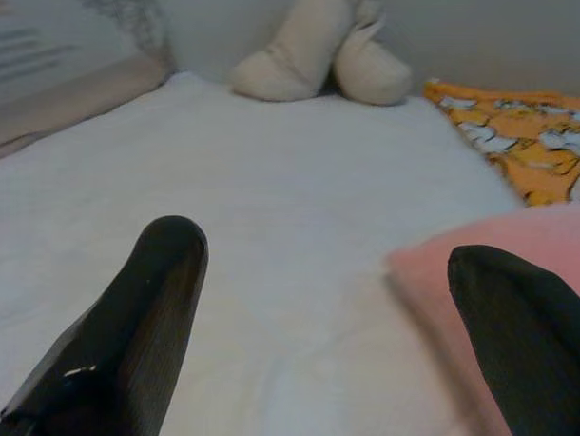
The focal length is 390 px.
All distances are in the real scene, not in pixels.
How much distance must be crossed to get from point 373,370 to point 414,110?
77.2 centimetres

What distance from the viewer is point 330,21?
919mm

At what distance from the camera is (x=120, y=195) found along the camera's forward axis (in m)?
0.529

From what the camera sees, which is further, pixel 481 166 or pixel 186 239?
pixel 481 166

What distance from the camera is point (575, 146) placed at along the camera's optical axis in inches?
28.91

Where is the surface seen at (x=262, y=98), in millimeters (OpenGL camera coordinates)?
(-66, 291, -956)

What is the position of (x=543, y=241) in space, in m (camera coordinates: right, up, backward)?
(0.172, -0.016, -0.259)

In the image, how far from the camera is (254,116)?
0.846 meters

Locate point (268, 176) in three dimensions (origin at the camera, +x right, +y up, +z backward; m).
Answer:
(-0.032, 0.062, -0.593)

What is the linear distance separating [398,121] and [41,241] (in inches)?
28.07

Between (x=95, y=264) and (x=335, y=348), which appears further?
(x=95, y=264)

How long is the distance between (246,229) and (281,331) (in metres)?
0.165

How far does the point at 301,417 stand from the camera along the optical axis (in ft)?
0.869

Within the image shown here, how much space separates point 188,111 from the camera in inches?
33.72

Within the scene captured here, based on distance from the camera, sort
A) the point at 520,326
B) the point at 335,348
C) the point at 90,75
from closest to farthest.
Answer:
the point at 520,326 → the point at 335,348 → the point at 90,75

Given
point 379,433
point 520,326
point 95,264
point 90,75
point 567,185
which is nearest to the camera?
point 520,326

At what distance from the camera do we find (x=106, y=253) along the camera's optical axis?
16.35 inches

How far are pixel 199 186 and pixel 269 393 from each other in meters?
0.347

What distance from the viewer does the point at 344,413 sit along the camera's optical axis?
269mm

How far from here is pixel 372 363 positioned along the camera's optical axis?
1.001 ft

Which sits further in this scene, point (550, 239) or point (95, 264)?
point (95, 264)

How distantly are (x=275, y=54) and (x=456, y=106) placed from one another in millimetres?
466

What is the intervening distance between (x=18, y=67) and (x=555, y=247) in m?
0.853
